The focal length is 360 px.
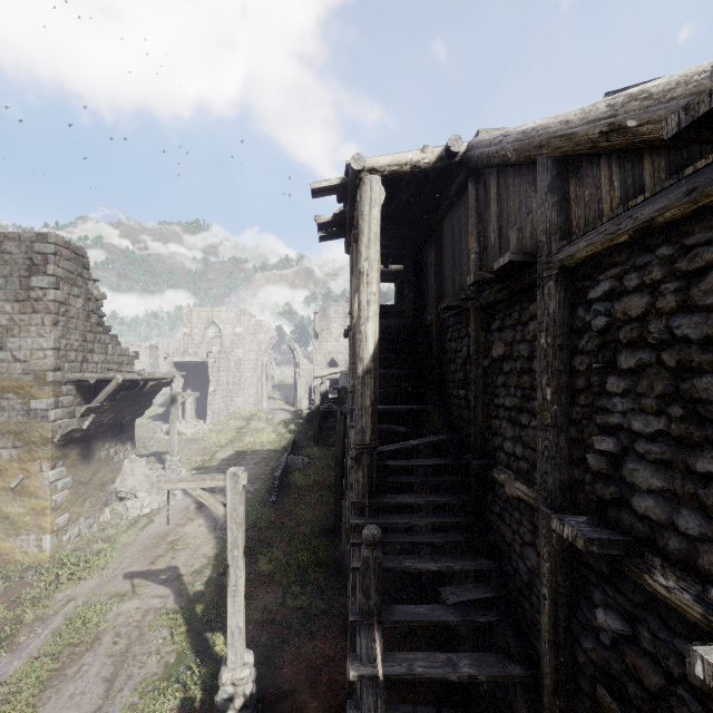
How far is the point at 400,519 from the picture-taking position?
6.16 meters

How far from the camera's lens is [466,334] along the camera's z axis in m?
7.26

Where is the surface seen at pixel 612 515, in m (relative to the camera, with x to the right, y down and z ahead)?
(2.34, 1.45, 3.26)

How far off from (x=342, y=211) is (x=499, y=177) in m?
4.13

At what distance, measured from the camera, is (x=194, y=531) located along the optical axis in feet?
45.1

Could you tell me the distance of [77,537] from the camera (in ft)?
44.5

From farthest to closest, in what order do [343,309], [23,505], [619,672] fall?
[343,309]
[23,505]
[619,672]

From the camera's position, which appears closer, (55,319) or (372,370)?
(372,370)

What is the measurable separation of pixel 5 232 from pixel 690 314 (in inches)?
704

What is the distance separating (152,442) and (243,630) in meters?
23.8

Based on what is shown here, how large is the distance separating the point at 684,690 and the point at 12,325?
57.1 feet

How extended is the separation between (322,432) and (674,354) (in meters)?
26.9

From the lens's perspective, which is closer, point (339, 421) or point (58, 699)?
point (58, 699)

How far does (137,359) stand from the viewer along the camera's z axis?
138 ft

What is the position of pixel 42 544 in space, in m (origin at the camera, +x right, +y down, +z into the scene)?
(-10.58, 6.33, 12.02)

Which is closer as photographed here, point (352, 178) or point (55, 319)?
point (352, 178)

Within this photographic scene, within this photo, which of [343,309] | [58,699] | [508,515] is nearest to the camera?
[508,515]

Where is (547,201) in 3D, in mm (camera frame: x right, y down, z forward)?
(2294, -1866, 4281)

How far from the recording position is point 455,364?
7.88m

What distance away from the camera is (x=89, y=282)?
17719 mm

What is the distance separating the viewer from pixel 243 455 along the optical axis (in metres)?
23.1

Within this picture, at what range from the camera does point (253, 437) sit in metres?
26.6

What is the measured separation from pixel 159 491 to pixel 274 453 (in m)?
7.50
